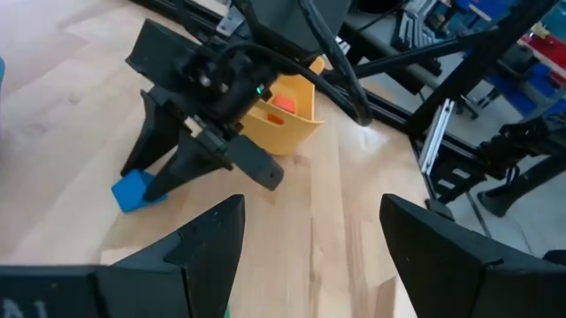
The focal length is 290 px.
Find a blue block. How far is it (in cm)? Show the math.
Location: (128, 189)
Opposite edges: (129, 173), (145, 206)
Apparent size = √((145 - 129)² + (206 - 173)²) = 37 px
Actual size ≈ 3.2 cm
Distance = focal length · actual size / apparent size = 290 · 3.2 / 37 = 25.1 cm
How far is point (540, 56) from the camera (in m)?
3.368
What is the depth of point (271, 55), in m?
0.202
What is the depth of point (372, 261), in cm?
33.5
